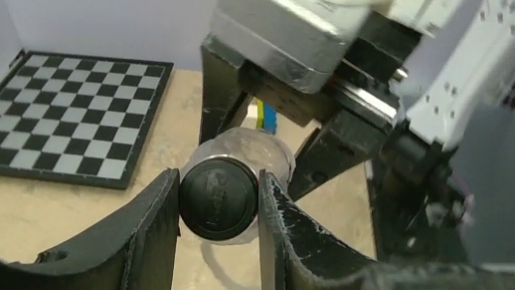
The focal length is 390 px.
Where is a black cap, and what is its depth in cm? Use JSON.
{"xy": [219, 188], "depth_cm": 14.0}
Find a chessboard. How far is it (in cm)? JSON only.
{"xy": [69, 119], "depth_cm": 67.5}
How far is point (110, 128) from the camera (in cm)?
66.4
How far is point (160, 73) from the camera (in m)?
0.777
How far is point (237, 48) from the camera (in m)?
0.121
